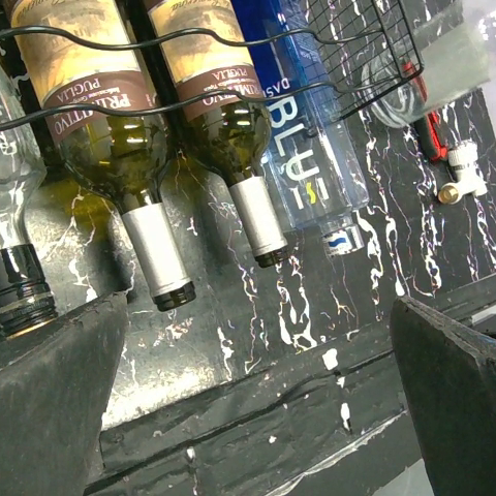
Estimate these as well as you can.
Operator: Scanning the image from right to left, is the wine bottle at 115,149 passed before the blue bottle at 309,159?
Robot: no
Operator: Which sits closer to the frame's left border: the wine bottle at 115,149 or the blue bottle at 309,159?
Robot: the wine bottle
